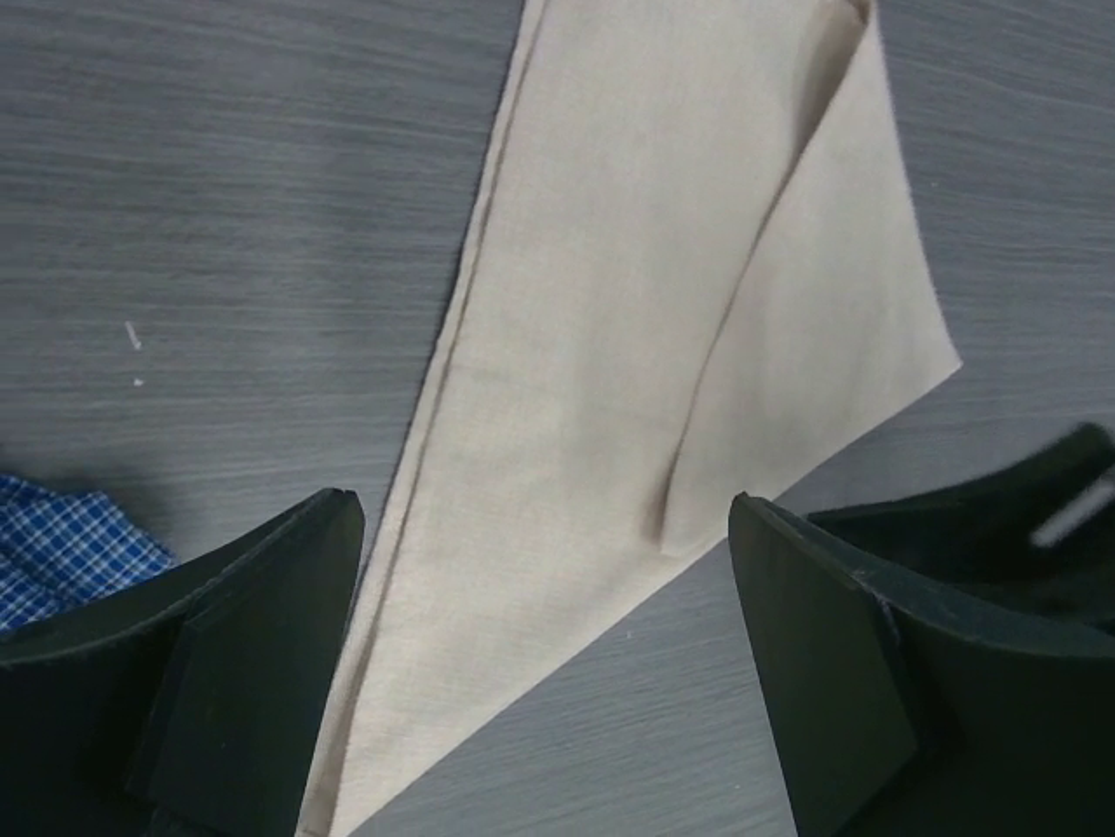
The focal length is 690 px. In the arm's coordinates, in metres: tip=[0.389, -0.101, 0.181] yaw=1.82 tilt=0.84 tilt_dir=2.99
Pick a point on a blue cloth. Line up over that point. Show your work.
Blue cloth: pixel (72, 550)
Where the gripper would land: (393, 418)
Error right in the picture ≈ -0.118 m
Error up in the picture ≈ -0.037 m
Picture right, in the arm's axes = (cos(yaw), sin(yaw)) = (cos(1.82), sin(1.82)) = (-0.247, 0.969)
Picture up, in the arm's axes = (-sin(yaw), cos(yaw)) = (-0.969, -0.247)
Move = error right · picture right + error up · picture up = -0.118 · (-0.247, 0.969) + (-0.037) · (-0.969, -0.247) = (0.065, -0.105) m
New position = tip + move = (0.389, -0.101) + (0.065, -0.105) = (0.454, -0.206) m
Distance to move = √(0.065² + (-0.105)²) = 0.123 m
Lined up before the move (within 0.02 m)? 0.123 ≥ 0.02, so no
